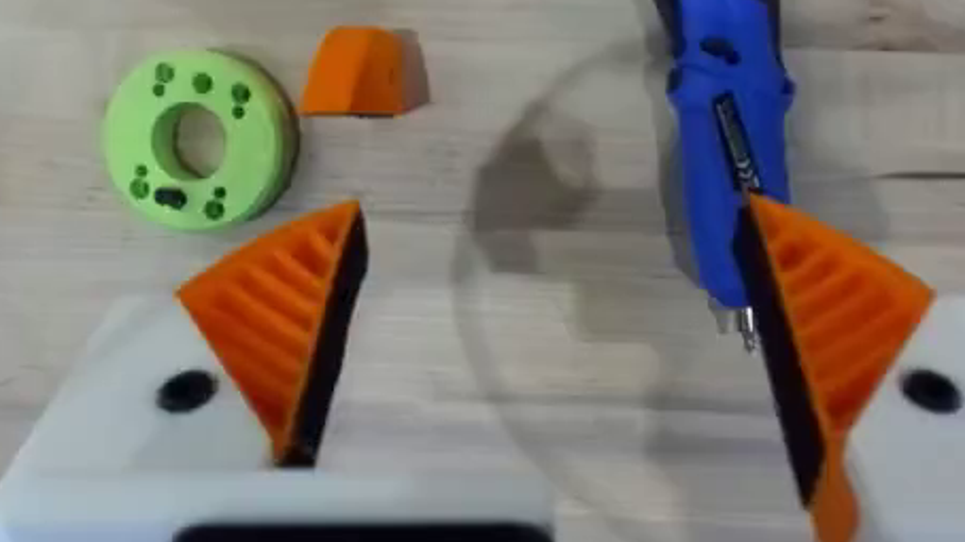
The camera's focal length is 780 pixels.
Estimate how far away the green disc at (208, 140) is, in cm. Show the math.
Physical span ≈ 9.1 cm
Opposite edges: (105, 140), (296, 140)
Span in the image = 296 − 105 = 191 px
Distance from the camera = focal length × physical span ÷ span in the image = 780 × 9.1 ÷ 191 = 37.2 cm
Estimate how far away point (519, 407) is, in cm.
39.4
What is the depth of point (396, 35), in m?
0.382
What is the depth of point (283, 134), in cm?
37.6
